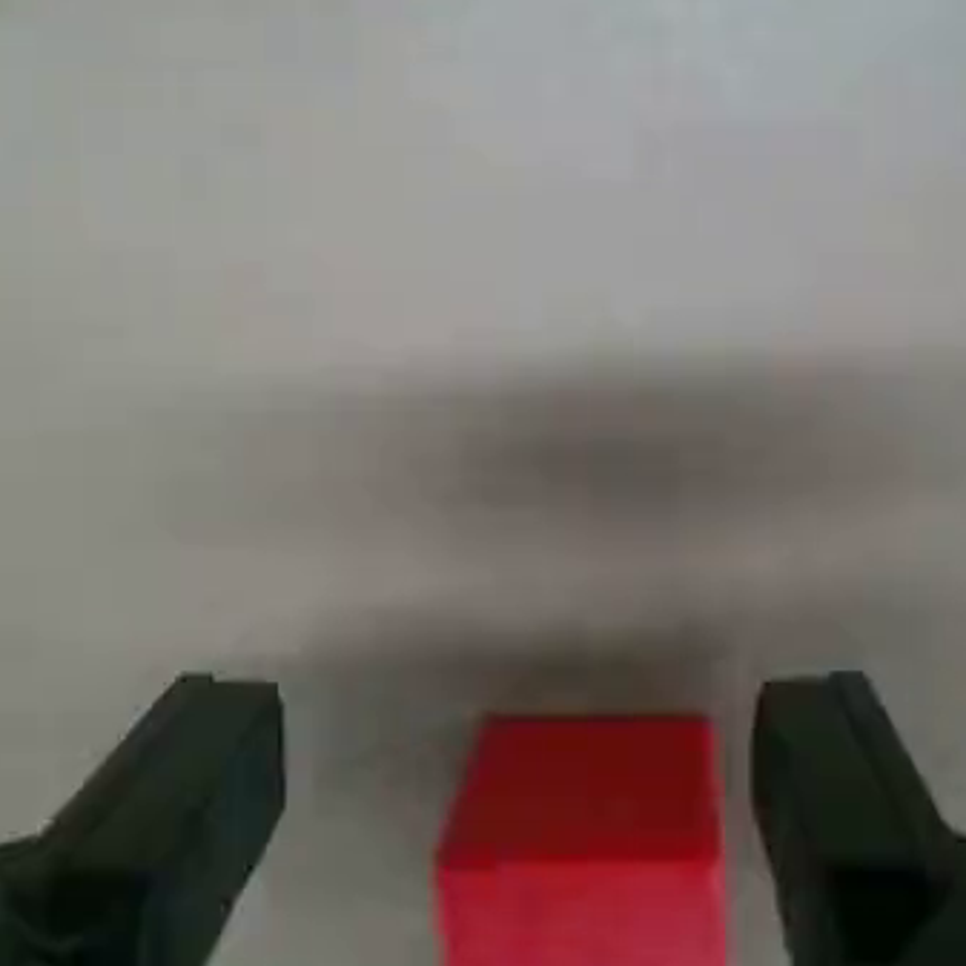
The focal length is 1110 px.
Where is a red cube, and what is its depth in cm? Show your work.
Pixel: (583, 887)
Edge pixels: (437, 869), (723, 869)
Size in pixels = 723 - 437 = 286 px
Actual size ~ 4.6 cm
Depth = focal length * actual size / size in pixels = 1110 * 4.6 / 286 = 17.9 cm
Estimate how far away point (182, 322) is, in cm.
22.6
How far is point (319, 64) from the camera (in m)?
0.22
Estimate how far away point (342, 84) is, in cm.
21.9
